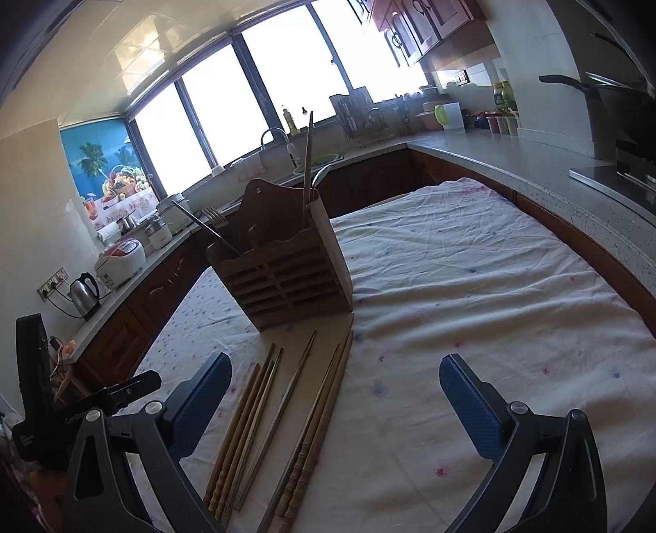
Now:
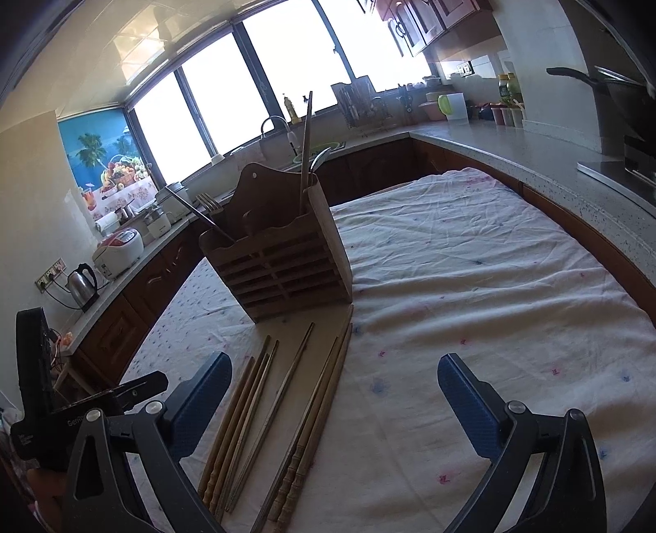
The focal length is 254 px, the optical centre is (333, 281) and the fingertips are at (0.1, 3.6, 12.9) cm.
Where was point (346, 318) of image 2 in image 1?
[347, 326]
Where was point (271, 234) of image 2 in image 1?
[275, 247]
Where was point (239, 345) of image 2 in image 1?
[244, 352]
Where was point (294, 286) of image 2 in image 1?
[297, 296]
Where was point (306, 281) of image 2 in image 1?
[309, 291]
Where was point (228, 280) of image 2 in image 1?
[234, 291]
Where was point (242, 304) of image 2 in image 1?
[248, 313]
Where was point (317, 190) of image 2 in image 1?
[319, 205]
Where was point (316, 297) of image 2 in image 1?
[318, 306]
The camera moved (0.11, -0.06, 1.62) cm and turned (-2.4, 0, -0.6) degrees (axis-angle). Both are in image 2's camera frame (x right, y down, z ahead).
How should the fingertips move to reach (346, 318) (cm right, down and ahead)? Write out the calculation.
In image 1: (347, 326)
Lens distortion: small
With the camera's turn undone = (347, 326) rotated by (2.4, 0, 0.6) degrees = (346, 315)
Parallax in y = 315 − 318 = -3 px, too small to triangulate
Estimated depth ≈ 27.2 cm
Right of the camera = (x − centre x) × depth / focal length = (346 − 333) × 27.2 / 254 = 1.4 cm
Down from the camera = (y − centre y) × depth / focal length = (318 − 281) × 27.2 / 254 = 4.0 cm
Offset = (right, down, depth) − fingertips = (1.4, 4.0, 27.2) − (0.1, 3.6, 12.9) = (1.3, 0.4, 14.3) cm
If I closed now, would that point be between the fingertips? no
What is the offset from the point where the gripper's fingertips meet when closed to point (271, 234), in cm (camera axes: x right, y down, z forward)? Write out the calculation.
In image 1: (275, 247)
Lens distortion: small
With the camera's turn undone = (275, 247) rotated by (2.4, 0, 0.6) degrees = (275, 235)
Parallax in x = 275 − 271 = 4 px, too small to triangulate
Estimated depth ≈ 25.0 cm
Right of the camera ≈ -6.3 cm
Down from the camera ≈ -4.8 cm
Offset = (right, down, depth) − fingertips = (-6.3, -4.8, 25.0) − (0.1, 3.6, 12.9) = (-6.4, -8.4, 12.1) cm
If I closed now, would that point be between the fingertips? no
